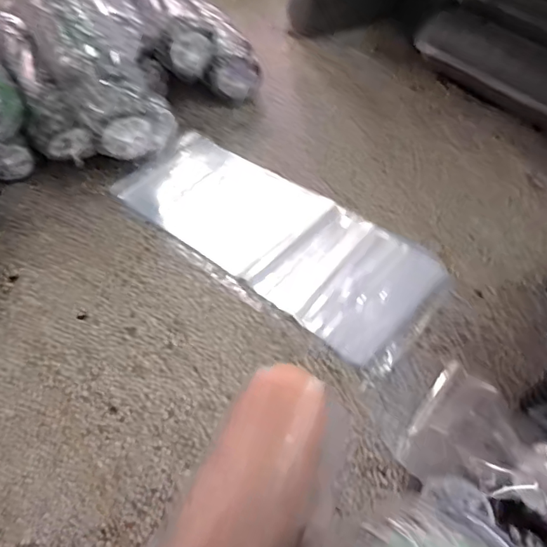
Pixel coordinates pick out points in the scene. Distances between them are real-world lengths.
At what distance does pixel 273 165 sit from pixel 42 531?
40.70 inches

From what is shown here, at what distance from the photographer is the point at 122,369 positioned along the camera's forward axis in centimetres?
103.9

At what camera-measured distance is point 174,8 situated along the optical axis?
4.839 ft

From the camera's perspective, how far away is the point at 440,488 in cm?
85.5

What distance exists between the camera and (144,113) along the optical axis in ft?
3.949

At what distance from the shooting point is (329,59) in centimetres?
183.0

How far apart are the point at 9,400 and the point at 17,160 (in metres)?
0.654

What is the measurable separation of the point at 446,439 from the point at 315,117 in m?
1.065

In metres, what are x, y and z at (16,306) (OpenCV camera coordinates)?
(-0.581, 0.074, 1.142)

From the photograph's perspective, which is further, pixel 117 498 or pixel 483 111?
pixel 483 111

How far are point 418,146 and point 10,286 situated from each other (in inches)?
46.51

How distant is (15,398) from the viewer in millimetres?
1008

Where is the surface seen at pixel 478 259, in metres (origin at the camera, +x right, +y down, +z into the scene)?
(0.490, -0.034, 1.210)

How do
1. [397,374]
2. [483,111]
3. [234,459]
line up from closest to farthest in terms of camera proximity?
[234,459] → [397,374] → [483,111]

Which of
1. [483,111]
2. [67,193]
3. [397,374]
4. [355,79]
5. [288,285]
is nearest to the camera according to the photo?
[397,374]

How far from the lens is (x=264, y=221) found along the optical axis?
1.300 m

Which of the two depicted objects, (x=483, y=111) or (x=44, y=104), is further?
(x=483, y=111)

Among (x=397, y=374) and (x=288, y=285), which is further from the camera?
(x=288, y=285)

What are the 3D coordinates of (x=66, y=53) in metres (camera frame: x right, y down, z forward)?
(-0.490, -0.520, 1.195)

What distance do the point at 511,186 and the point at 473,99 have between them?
0.379 metres

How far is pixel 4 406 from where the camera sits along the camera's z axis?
100.0 centimetres

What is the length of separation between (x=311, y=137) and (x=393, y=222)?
412mm

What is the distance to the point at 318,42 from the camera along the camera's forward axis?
190.9 cm
